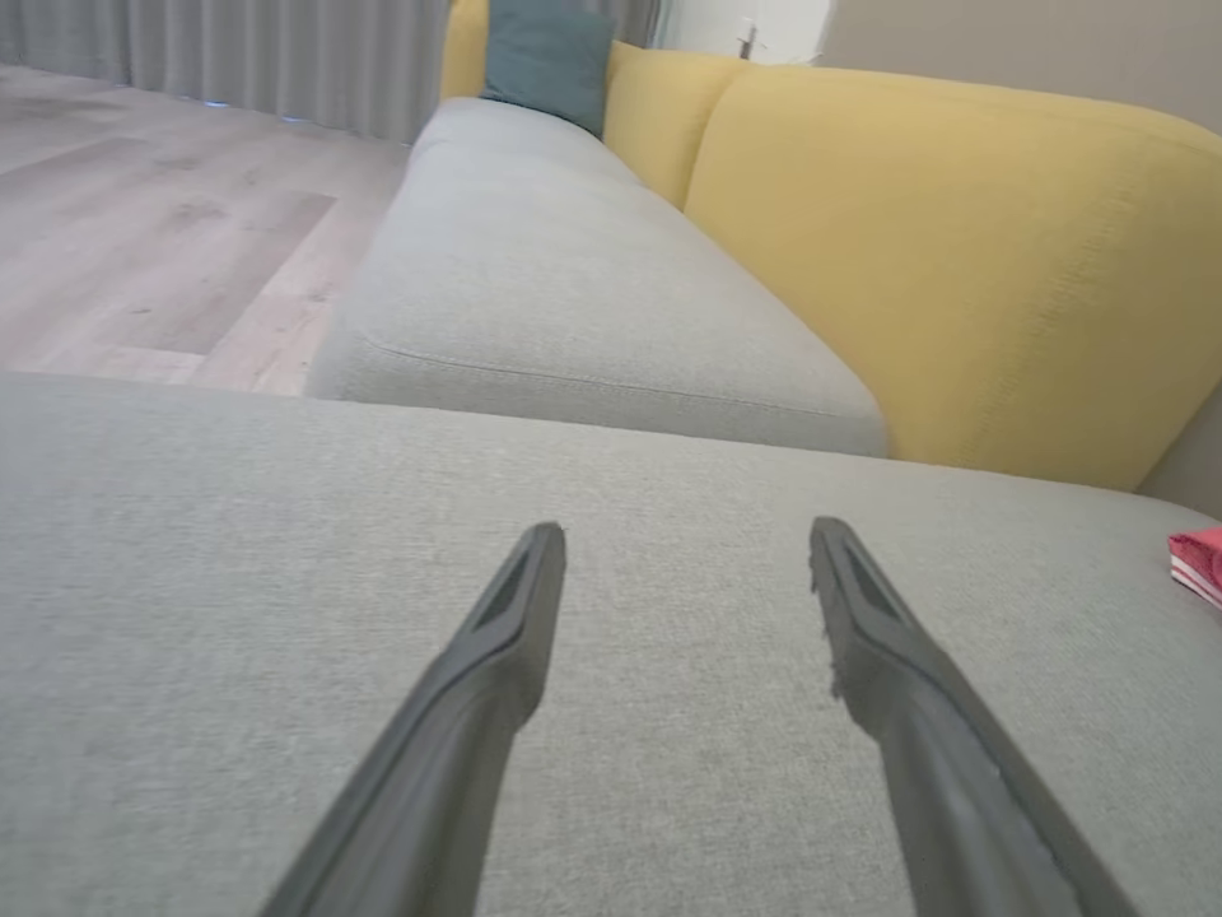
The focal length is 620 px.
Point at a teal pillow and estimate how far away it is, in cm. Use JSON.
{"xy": [550, 40], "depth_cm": 219.7}
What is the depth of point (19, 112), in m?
1.876
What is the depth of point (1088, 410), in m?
0.626
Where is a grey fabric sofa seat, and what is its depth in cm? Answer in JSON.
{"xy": [550, 303], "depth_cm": 57.5}
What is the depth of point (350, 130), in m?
2.947
